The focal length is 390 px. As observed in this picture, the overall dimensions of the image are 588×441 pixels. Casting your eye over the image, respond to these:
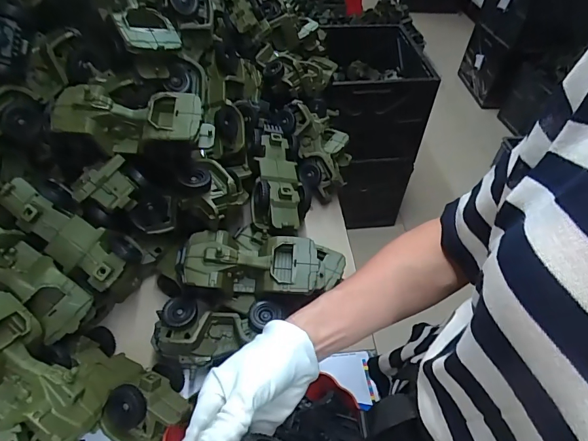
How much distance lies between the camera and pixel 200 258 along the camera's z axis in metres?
0.494

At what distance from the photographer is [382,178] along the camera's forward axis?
57.02 inches

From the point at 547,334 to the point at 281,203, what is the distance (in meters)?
0.429

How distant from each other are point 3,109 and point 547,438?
0.596 m

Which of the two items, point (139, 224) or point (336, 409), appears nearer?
point (336, 409)

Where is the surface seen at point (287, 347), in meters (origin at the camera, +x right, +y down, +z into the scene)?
(-0.006, 0.103, 0.312)

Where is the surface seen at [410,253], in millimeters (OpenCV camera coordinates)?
(115, 33, 382)

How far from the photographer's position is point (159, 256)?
594 millimetres

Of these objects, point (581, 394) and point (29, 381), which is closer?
point (581, 394)

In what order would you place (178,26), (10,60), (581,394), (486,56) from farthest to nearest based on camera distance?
(486,56), (178,26), (10,60), (581,394)

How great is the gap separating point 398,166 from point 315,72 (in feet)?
2.301

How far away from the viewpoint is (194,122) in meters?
0.474

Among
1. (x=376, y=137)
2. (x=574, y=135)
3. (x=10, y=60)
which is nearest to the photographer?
(x=574, y=135)

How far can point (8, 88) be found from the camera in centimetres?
46.5

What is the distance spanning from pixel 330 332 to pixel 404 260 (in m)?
0.102

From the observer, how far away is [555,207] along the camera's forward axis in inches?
7.93

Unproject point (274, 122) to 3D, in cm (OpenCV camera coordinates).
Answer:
(-3.6, -17.8, 69.8)

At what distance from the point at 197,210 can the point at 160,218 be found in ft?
0.279

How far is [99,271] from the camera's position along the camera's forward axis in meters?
0.475

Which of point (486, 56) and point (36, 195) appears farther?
point (486, 56)

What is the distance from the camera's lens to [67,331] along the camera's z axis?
0.455 meters

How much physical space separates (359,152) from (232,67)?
2.531 feet

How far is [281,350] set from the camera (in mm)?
311
